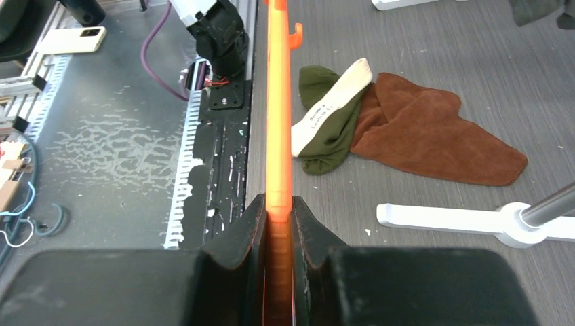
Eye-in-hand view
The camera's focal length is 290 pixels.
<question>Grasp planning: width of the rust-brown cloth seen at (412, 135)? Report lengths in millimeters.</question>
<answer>137 mm.</answer>
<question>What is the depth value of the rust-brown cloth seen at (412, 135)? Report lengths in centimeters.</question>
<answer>43 cm.</answer>
